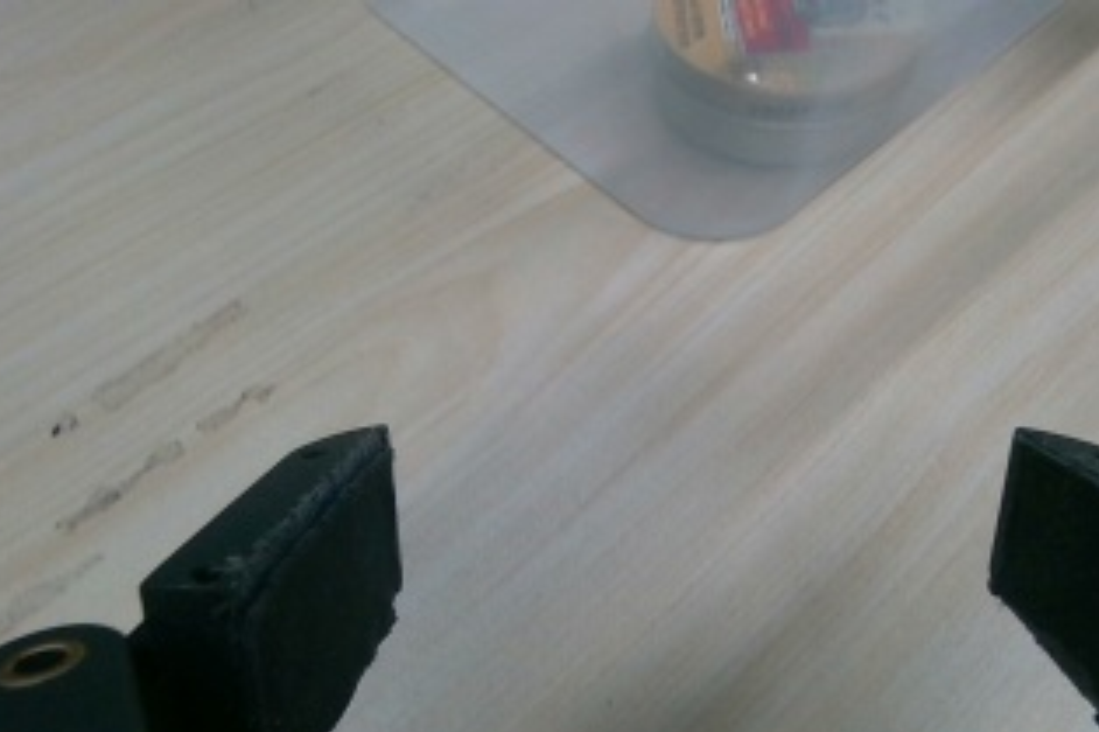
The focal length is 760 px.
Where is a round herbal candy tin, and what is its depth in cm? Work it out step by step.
Location: (782, 75)
Edges: (659, 82), (904, 82)
Apparent size = 904 - 659 = 245 px
Physical size ≈ 7.1 cm
Distance from the camera = focal length · physical size / apparent size = 760 · 7.1 / 245 = 22.0 cm
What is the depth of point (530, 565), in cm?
15.5
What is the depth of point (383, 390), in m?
0.175
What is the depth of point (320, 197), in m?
0.204
